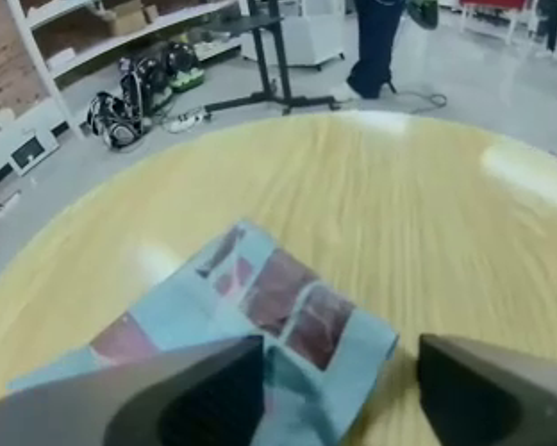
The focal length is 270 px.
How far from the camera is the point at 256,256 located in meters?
0.13

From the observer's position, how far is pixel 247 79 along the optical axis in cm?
218.8

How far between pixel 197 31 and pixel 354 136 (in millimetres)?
3301

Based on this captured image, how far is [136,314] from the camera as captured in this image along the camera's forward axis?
0.437ft

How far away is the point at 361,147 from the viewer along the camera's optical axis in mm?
192

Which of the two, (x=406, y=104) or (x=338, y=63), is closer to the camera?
(x=406, y=104)

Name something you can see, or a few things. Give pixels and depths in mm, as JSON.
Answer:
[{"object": "wrapper", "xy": [281, 313], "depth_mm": 111}]

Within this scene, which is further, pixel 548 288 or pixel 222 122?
pixel 222 122

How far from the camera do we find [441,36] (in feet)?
8.42

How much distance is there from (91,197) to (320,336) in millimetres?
223

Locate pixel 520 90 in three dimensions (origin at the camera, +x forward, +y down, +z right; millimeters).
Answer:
(1533, -1133, 2002)

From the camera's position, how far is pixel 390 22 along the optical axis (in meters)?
1.21

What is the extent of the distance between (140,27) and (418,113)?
2272mm

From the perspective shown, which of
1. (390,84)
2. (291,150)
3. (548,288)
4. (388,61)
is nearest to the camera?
(548,288)

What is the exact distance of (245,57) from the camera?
100.99 inches

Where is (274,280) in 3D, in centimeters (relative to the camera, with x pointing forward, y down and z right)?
(12.2, 2.6, -0.2)

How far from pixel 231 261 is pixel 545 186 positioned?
0.22m

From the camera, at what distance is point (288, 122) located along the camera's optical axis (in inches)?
9.01
